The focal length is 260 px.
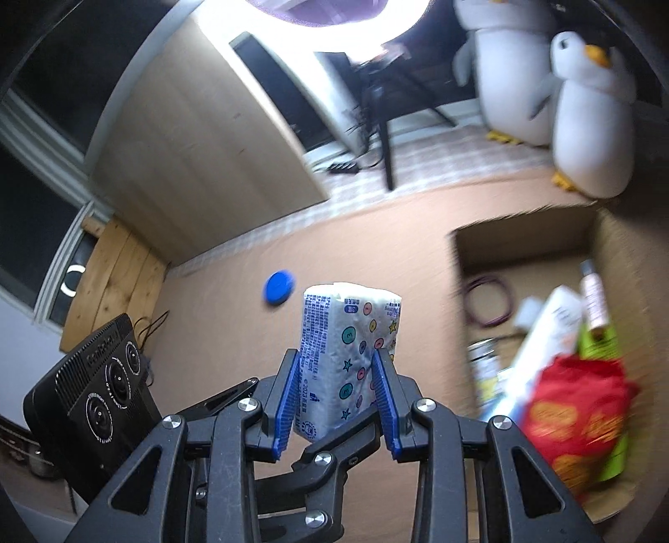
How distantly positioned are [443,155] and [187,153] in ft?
1.467

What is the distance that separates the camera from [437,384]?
217 millimetres

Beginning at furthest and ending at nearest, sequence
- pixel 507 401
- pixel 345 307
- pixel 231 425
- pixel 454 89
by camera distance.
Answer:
pixel 454 89 > pixel 507 401 > pixel 345 307 > pixel 231 425

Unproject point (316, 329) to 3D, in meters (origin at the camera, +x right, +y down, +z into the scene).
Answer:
(-0.007, 0.017, 0.101)

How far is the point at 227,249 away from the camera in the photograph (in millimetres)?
540

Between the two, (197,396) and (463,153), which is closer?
(463,153)

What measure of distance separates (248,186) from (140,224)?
0.411 m

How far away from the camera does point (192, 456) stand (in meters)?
0.058

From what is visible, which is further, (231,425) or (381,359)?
(381,359)

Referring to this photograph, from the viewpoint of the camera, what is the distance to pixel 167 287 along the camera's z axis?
671 mm

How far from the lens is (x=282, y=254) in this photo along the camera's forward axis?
42.0 centimetres

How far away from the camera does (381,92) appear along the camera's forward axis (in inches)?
10.74

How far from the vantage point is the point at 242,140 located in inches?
13.72

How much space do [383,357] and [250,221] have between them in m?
0.468

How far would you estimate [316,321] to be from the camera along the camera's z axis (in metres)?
0.100

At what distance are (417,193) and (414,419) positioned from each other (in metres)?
0.322

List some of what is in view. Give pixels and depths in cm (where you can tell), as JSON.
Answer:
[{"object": "wooden panel", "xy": [188, 138], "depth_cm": 34.6}, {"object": "white tube", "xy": [543, 326], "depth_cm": 15.9}, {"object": "blue disc", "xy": [279, 287], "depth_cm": 36.9}, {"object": "red bag", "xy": [573, 417]}, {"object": "open cardboard box", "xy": [522, 221], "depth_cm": 18.0}, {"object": "small bottle", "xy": [591, 287]}]

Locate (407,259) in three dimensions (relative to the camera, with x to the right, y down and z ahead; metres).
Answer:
(0.085, -0.033, 0.293)
